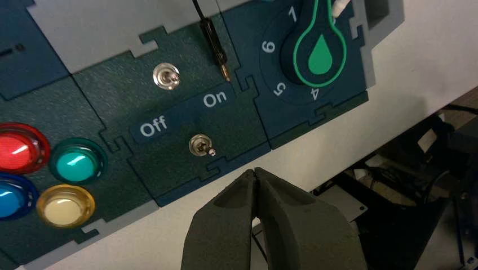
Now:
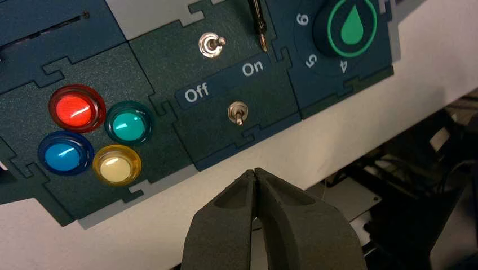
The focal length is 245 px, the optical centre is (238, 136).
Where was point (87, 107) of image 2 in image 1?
[25, 148]
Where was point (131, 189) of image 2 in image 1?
[84, 230]
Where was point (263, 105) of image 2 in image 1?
[228, 136]
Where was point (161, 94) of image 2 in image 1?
[113, 130]
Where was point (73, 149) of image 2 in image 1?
[10, 193]
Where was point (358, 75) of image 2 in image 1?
[330, 102]
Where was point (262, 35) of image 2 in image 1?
[223, 65]
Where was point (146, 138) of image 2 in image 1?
[97, 177]
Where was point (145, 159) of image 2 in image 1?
[98, 198]
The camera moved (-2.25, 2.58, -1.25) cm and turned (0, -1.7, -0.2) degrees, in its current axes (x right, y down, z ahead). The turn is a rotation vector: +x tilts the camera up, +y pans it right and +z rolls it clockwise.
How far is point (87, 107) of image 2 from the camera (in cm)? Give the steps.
Match in image 1: (25, 148)
Lens distortion: small
Without the rotation = (25, 148) rotated by (0, 1.7, 0.2) degrees = (37, 147)
Parallax in x = 37 − 87 = -50 px
Pixels from centre = 37 − 238 = -201 px
Depth = (focal length × move right − pixels from centre × move ahead) / parallax = (245 × (-2.25) − (-201) × (-1.25)) / (-50) = (-551.25 − 251.25) / (-50) = -802.5 / (-50) = 16.1 cm
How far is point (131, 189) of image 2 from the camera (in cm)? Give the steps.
Match in image 1: (84, 230)
Lens distortion: small
Without the rotation = (84, 230) rotated by (0, 1.7, 0.2) degrees = (94, 228)
Parallax in y = 228 − 189 = 39 px
Pixels from centre = 228 − 136 = 92 px
Depth = (focal length × move down − pixels from centre × move ahead) / parallax = (245 × 2.58 − 92 × (-1.25)) / 39 = (632.1 − (-115)) / 39 = 747.1 / 39 = 19.2 cm
